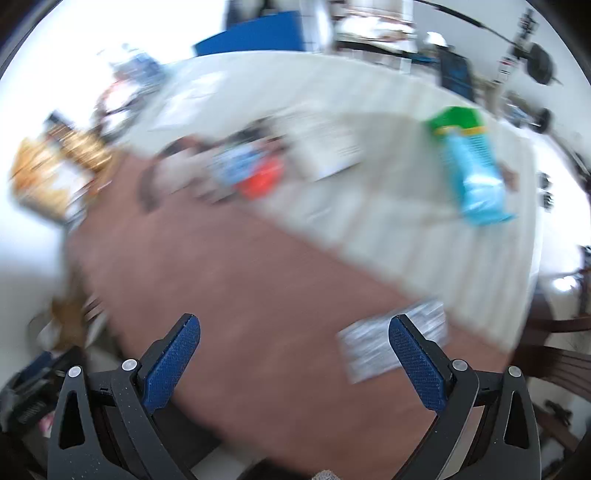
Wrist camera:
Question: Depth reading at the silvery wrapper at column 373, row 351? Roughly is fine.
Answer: ~22 cm

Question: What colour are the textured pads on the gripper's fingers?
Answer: Blue.

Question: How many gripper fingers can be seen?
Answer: Two gripper fingers.

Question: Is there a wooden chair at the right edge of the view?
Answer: Yes, part of a dark wooden chair shows at the right edge.

